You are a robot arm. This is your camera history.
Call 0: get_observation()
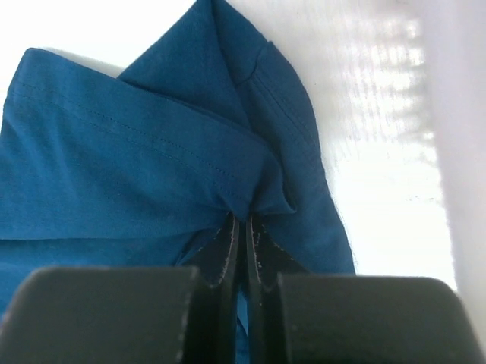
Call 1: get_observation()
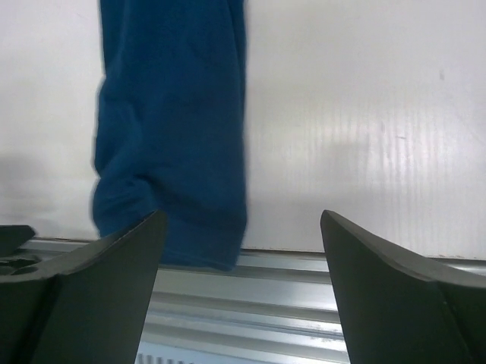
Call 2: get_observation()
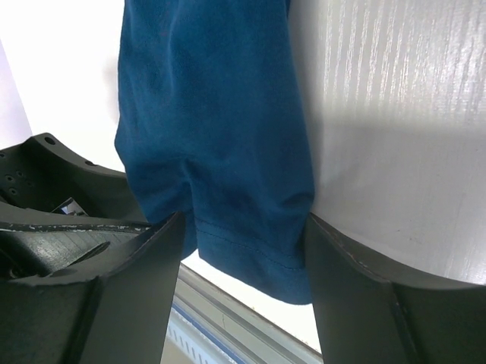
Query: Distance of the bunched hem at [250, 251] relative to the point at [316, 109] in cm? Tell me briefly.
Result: The point at [316, 109] and the bunched hem at [250, 251] are 7.9 cm apart.
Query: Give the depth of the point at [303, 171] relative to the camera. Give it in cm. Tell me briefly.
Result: In this image, the depth of the point at [303, 171] is roughly 13.4 cm.
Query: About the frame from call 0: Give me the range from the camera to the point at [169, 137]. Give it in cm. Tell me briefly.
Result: The distance from the camera to the point at [169, 137] is 14.3 cm.
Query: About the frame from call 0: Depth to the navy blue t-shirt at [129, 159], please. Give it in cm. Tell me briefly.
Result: The range from the camera to the navy blue t-shirt at [129, 159] is 14.9 cm.
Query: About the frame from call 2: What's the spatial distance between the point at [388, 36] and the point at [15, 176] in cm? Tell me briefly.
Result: The real-world distance between the point at [388, 36] and the point at [15, 176] is approximately 22.7 cm.
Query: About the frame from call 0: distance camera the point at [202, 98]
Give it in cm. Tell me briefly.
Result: Seen from the camera, the point at [202, 98] lies at a depth of 14.3 cm.
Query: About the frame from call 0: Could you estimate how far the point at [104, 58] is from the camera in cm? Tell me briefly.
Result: The point at [104, 58] appears at a camera distance of 16.7 cm.
